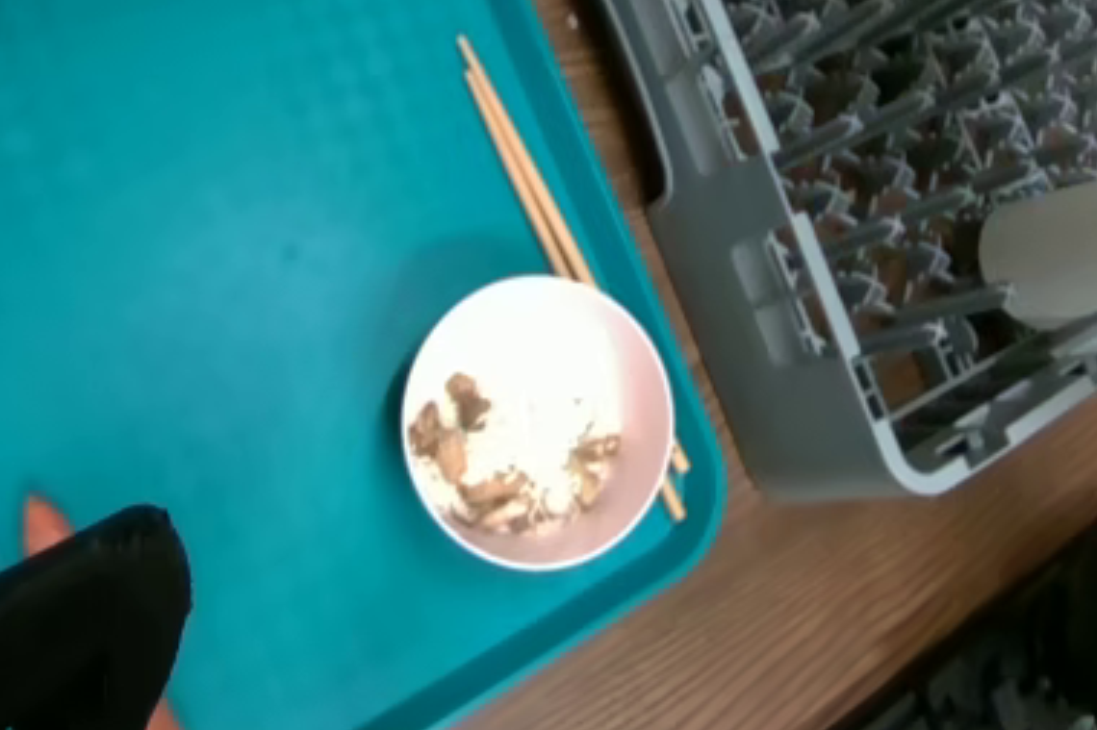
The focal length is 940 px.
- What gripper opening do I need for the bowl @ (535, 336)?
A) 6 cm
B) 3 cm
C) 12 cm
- C) 12 cm
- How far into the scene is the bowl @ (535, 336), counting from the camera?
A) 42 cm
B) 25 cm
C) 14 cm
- A) 42 cm
